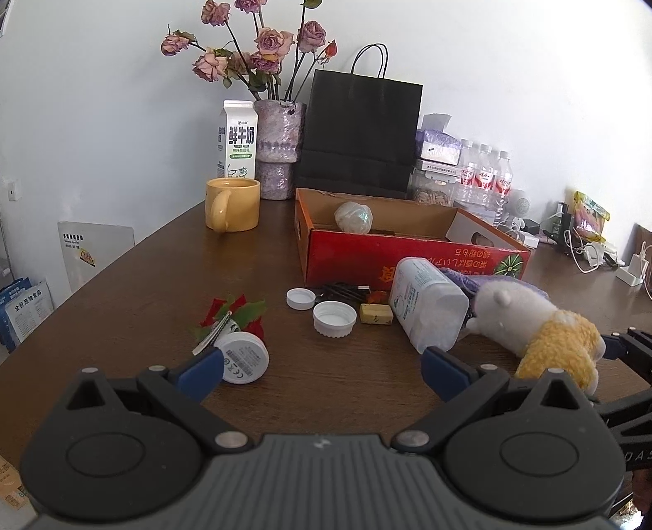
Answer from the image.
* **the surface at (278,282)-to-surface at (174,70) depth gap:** 13 inches
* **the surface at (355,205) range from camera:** 20 inches
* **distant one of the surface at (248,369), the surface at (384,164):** The surface at (384,164)
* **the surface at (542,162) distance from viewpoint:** 29 inches
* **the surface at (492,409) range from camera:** 3 inches
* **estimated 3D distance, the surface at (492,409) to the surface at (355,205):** 18 inches
